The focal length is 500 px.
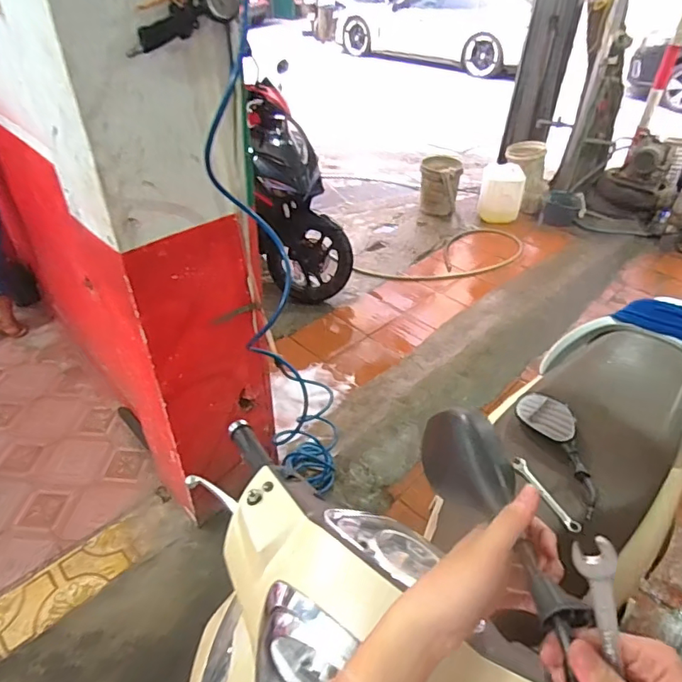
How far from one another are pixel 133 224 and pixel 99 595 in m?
1.128

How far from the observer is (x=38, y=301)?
255.3cm

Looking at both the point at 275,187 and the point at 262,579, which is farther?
the point at 275,187

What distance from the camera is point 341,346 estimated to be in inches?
108.88

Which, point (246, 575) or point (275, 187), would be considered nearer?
point (246, 575)

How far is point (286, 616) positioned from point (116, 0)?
0.960 m

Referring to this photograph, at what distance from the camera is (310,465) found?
187.7cm

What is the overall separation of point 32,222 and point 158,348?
131.5 centimetres

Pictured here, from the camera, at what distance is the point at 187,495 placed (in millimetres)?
1589

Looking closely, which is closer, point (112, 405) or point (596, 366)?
point (596, 366)

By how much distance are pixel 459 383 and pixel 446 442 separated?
5.852ft

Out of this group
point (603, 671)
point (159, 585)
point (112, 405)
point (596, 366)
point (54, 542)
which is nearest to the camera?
point (603, 671)

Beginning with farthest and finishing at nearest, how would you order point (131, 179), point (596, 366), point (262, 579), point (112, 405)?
point (112, 405)
point (596, 366)
point (131, 179)
point (262, 579)

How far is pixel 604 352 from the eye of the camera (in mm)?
1218

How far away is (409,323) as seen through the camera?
108.34 inches

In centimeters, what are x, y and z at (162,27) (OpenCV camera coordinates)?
(-31.2, -54.8, 86.7)

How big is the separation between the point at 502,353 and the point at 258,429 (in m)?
1.325

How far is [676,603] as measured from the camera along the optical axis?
5.127 ft

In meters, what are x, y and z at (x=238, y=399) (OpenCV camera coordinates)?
(-0.308, 0.174, 1.483)

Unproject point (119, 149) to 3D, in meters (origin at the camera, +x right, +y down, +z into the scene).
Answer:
(-0.414, -0.359, 0.928)

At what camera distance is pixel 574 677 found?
30.3cm

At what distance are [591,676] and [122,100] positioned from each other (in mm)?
1016

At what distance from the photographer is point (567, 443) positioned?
39.47 inches
